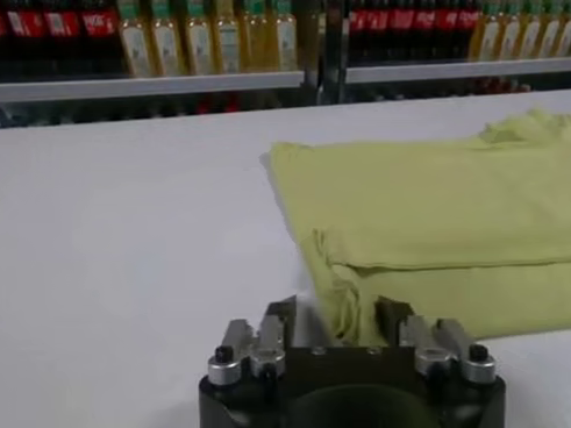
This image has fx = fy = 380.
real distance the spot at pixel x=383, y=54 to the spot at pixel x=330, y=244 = 95.2 cm
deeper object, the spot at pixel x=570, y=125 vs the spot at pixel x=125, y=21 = the spot at pixel x=125, y=21
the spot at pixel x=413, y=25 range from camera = 104.0 cm
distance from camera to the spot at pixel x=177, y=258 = 28.7 cm
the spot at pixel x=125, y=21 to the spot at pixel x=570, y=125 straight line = 91.6 cm
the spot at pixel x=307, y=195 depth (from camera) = 35.2 cm
